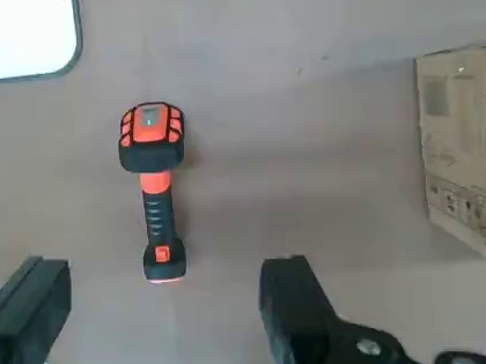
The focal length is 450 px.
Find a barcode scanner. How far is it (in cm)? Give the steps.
Pixel: (153, 126)
Edges: (150, 103), (153, 281)
Size in pixels = √((153 - 150)² + (281 - 103)²) = 178 px
True size ≈ 19.9 cm
Depth = focal length × true size / size in pixels = 450 × 19.9 / 178 = 50.3 cm
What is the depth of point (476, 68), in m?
0.40
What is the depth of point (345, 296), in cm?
56.0
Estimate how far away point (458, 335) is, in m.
0.56
